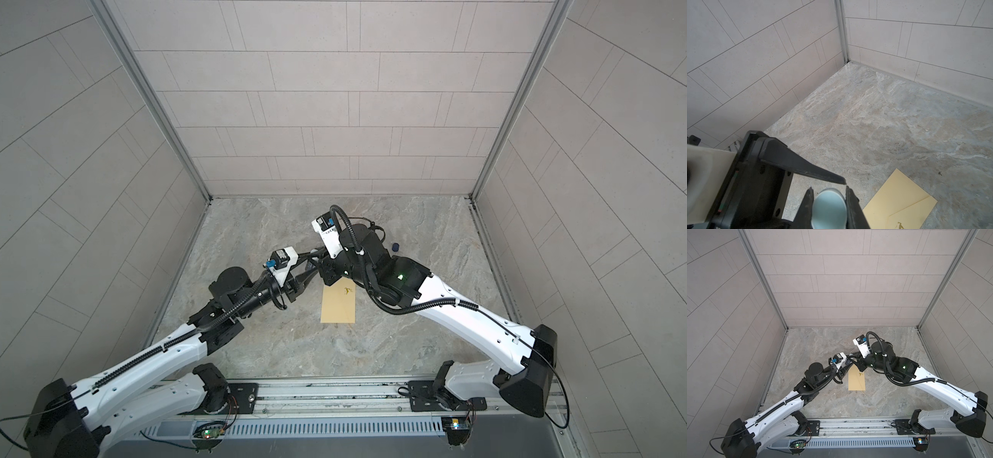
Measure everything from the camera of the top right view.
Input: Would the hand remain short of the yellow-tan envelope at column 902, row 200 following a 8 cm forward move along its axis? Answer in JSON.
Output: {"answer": true}
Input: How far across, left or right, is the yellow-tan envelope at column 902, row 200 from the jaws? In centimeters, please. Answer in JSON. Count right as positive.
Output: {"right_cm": 19.1}
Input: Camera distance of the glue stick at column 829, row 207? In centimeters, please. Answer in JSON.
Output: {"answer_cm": 8.0}
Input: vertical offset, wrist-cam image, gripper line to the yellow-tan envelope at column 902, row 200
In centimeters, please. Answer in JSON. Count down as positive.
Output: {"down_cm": 23.2}
